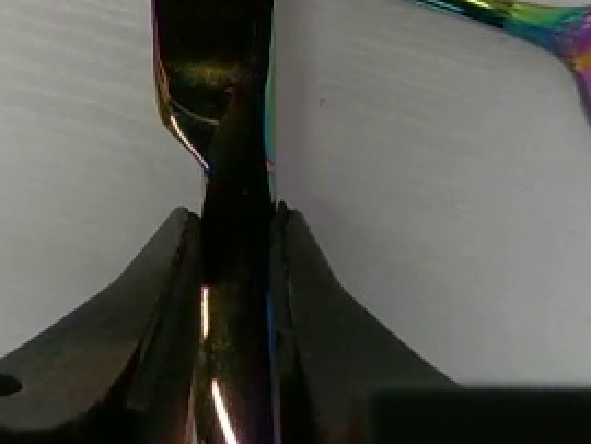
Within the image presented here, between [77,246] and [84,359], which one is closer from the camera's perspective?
[84,359]

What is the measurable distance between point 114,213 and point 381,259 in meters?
0.054

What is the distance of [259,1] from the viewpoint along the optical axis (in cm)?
12.8

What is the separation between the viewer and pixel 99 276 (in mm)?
177

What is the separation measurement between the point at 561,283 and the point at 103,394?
4.75 inches

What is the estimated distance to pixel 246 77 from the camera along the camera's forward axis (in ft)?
0.431

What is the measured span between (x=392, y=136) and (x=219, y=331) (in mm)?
50

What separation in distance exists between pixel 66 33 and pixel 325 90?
4.9cm

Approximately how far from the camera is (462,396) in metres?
0.035

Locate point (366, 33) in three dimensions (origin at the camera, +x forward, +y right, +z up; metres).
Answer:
(0.154, 0.013, 0.034)

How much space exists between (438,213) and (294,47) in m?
0.043

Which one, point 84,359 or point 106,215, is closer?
point 84,359

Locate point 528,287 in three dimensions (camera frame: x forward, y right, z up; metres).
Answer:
(0.173, 0.046, -0.013)

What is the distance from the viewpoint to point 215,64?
0.131 m

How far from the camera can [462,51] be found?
0.507ft

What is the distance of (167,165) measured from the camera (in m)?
0.166

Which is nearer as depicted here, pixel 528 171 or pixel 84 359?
pixel 84 359

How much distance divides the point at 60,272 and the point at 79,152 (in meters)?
0.027

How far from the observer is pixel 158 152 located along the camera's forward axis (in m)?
0.165

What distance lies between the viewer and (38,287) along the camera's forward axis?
17.9 centimetres

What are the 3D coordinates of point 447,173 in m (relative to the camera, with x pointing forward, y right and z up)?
(0.164, 0.029, 0.009)
